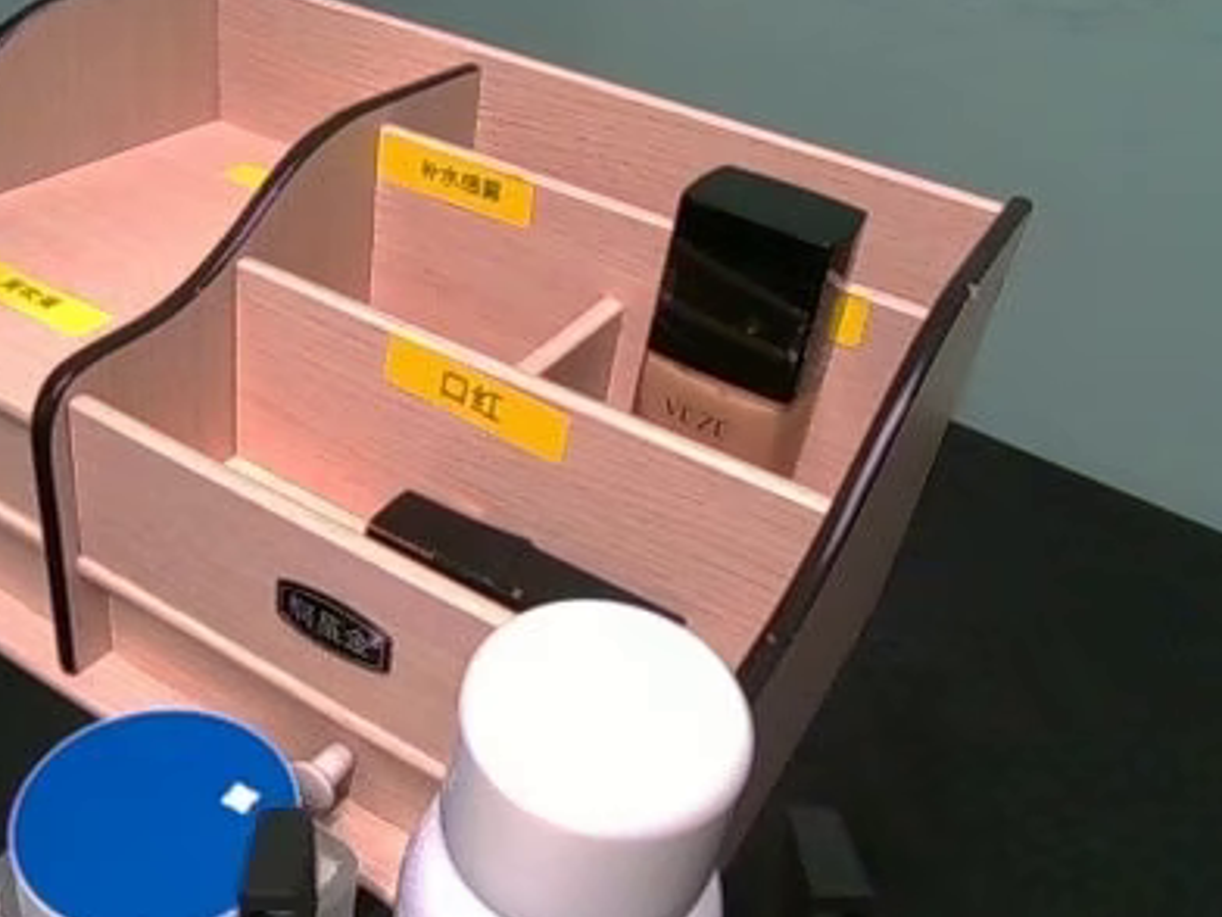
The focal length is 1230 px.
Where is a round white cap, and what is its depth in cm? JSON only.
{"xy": [606, 734], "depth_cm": 13.4}
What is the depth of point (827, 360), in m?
0.294
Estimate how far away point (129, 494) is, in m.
0.278
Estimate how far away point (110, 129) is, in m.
0.401
